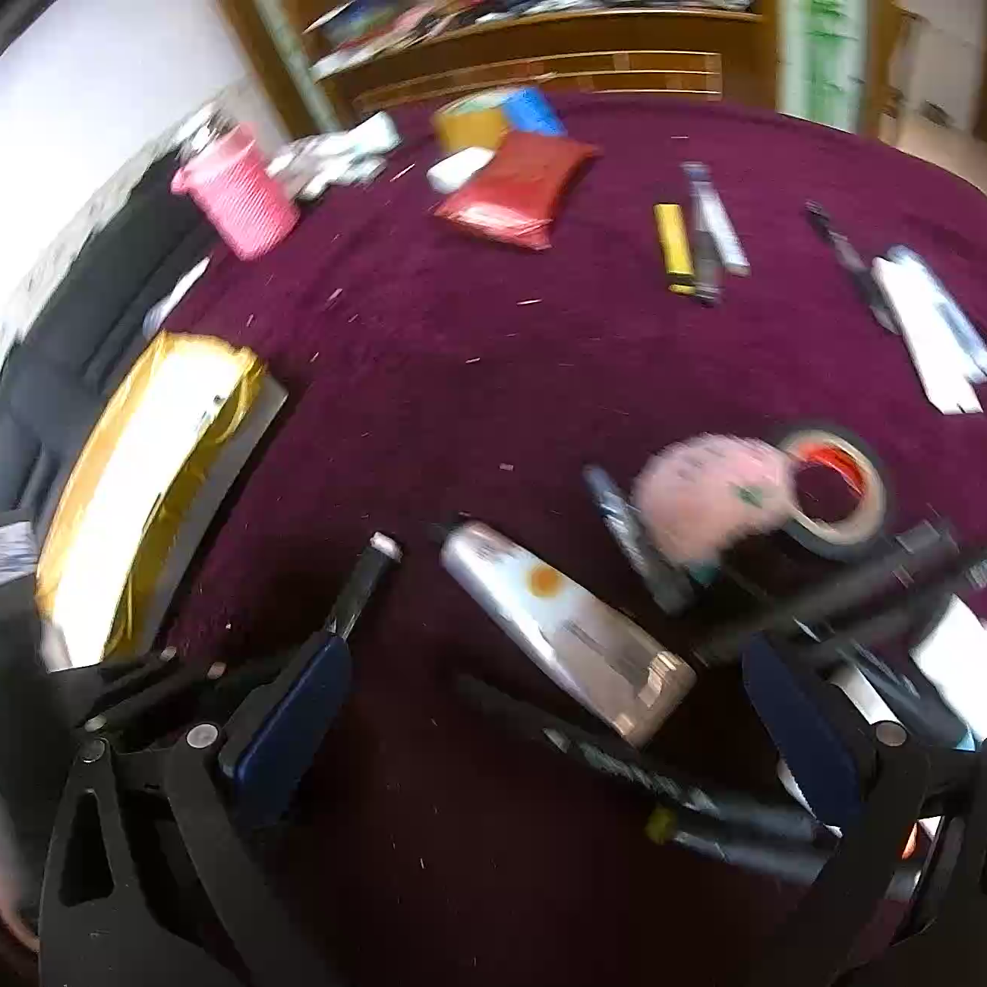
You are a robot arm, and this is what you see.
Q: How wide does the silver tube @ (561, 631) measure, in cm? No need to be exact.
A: 3cm
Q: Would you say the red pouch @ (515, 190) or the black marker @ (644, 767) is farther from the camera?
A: the red pouch
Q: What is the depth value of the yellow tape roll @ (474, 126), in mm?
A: 346mm
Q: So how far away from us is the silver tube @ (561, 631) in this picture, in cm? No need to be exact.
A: 16cm
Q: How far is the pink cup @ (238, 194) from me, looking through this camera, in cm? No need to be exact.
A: 31cm
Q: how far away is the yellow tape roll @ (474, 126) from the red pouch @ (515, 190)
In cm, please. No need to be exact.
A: 17cm
